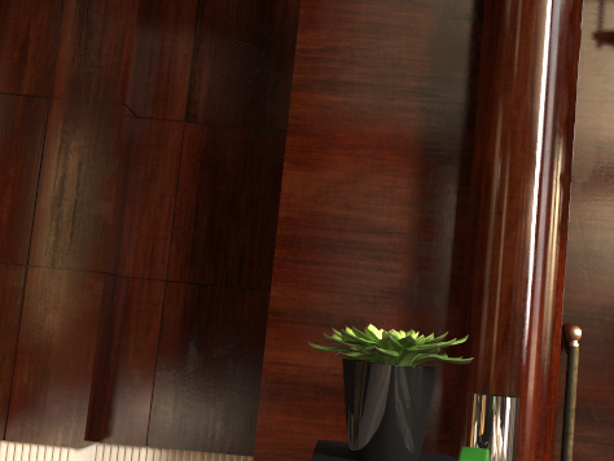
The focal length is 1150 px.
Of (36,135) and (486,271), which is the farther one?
(36,135)

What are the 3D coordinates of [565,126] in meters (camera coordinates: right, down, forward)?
(0.78, -0.32, 3.44)

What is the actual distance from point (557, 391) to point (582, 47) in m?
1.15

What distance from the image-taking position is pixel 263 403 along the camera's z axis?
12.3 ft

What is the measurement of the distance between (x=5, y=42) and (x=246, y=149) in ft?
3.15

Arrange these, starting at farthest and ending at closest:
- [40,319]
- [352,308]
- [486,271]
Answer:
1. [40,319]
2. [352,308]
3. [486,271]

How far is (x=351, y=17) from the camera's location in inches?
151

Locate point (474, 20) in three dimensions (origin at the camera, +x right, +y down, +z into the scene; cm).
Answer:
(57, -71, 383)

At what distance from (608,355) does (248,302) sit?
53.2 inches

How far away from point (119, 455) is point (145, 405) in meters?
0.20

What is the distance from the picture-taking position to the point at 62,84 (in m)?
4.18

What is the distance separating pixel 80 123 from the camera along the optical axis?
416 centimetres

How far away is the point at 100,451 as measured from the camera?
14.2ft

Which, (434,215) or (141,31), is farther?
(141,31)

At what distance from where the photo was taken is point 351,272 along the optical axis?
377 cm

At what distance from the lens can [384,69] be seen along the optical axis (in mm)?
3824

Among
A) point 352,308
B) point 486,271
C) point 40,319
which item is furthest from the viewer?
point 40,319

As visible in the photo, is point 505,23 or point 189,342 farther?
point 189,342

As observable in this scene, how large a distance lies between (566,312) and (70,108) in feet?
6.21

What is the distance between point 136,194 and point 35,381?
0.78 metres

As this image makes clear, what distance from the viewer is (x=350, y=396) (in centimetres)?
175

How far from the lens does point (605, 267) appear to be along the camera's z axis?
12.3ft

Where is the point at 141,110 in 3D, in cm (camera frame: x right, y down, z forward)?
(-63, -46, 440)
